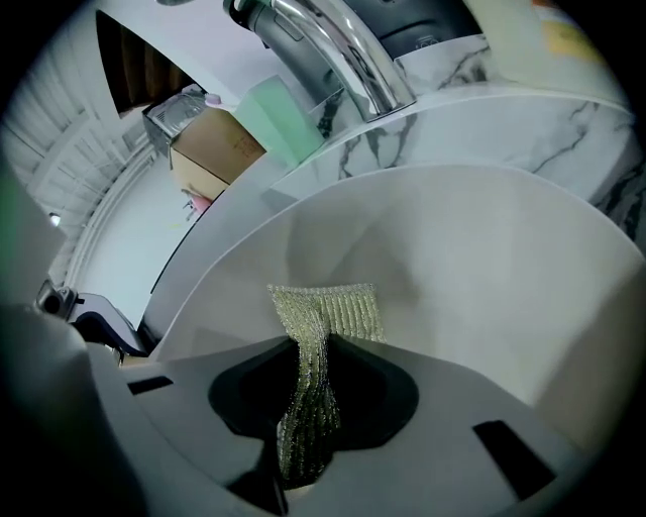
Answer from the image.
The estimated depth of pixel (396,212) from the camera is 10.2 centimeters.
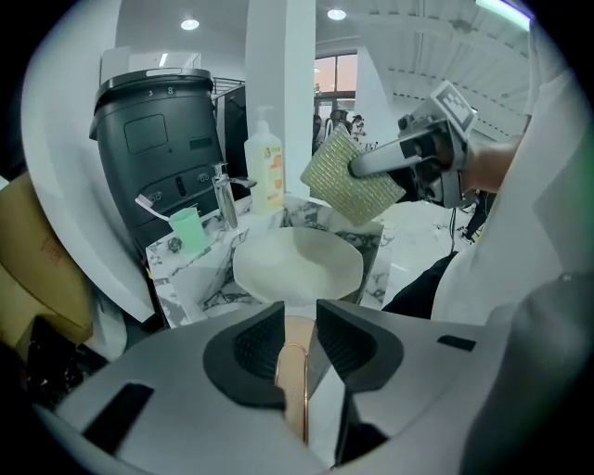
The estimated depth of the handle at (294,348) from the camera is 13.6 centimeters.
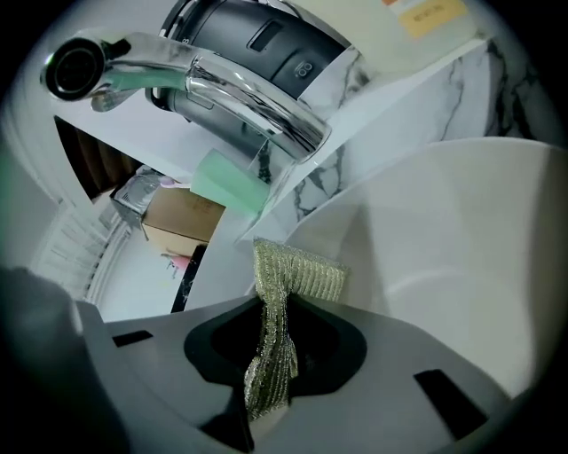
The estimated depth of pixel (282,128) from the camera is 10.3 centimeters.
